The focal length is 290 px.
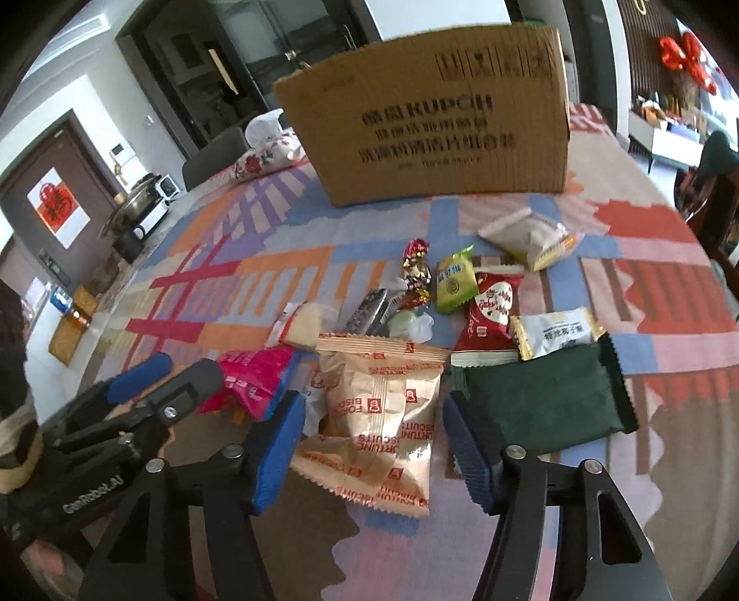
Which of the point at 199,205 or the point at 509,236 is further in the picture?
the point at 199,205

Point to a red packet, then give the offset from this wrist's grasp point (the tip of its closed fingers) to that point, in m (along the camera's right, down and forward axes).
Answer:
(489, 319), offset (0.056, -0.036, 0.004)

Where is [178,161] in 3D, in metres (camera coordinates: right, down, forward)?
(-1.450, -1.165, 1.507)

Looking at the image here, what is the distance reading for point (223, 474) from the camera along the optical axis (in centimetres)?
6.2

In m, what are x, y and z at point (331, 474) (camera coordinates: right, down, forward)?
(-0.017, 0.064, 0.104)

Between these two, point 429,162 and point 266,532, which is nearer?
point 266,532

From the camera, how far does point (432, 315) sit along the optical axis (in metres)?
0.168

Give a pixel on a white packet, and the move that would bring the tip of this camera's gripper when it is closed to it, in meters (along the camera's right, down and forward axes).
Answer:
(554, 333), offset (0.089, -0.029, -0.007)

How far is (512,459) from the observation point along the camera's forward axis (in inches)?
2.62

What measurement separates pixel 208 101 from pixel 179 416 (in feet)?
10.879

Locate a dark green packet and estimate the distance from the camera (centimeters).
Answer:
[540, 402], 10.9 centimeters

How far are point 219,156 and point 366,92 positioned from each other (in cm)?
95.0

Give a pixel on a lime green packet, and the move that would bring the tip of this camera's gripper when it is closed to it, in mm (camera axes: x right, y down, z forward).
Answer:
(455, 282), offset (45, -57, 28)

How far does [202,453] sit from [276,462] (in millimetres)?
136

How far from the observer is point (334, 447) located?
0.106m

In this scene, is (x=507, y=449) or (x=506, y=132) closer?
(x=507, y=449)

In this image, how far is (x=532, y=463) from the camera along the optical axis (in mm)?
63

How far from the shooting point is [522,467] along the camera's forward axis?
63 millimetres

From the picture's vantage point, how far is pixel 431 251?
20.0 cm

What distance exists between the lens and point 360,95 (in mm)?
168

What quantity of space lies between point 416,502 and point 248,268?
10.45 inches
